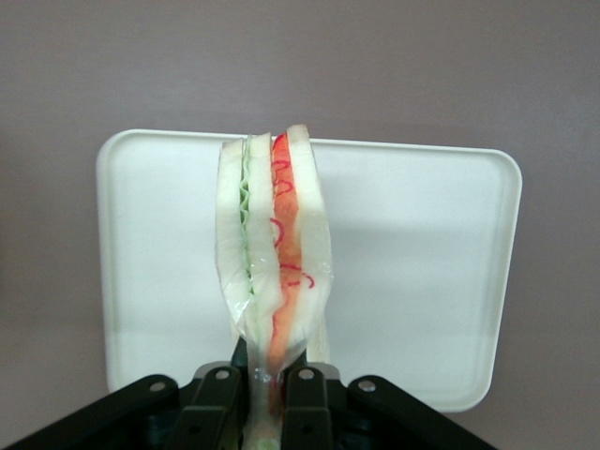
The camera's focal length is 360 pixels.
Question: How much larger is the depth of the tray near (422, 272) than that of the sandwich near (272, 253) (centimeters)?
Answer: 21.0

Question: How far apart are the sandwich near (272, 253) and the tray near (422, 272) in real space, point to point (centimeters)?
Answer: 24.8

Question: Tell me how far into the scene pixel (494, 329) sits, measured from the camera. [centimeters]
Answer: 37.0

Question: Is distance camera to pixel (522, 239) smaller than 20 centimeters? Answer yes or no.
Answer: No.

